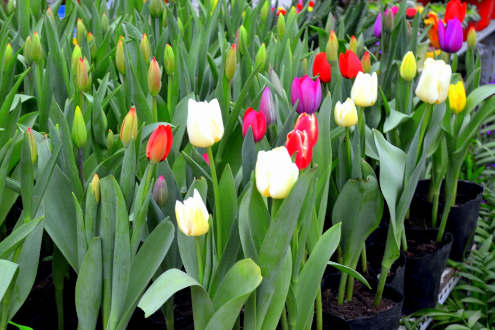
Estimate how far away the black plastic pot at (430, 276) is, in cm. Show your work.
Edges: (429, 229), (425, 308)
True size ≈ 16.1 cm
Apparent size = sqrt((429 - 425)^2 + (308 - 229)^2) = 79 px
Focal length ≈ 630 px
Depth = focal length * true size / apparent size = 630 * 16.1 / 79 = 128.4 cm
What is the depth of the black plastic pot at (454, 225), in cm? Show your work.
Edges: (458, 180), (458, 261)
True size ≈ 19.0 cm
Apparent size = 261 - 180 = 81 px
Depth = focal length * true size / apparent size = 630 * 19.0 / 81 = 147.8 cm
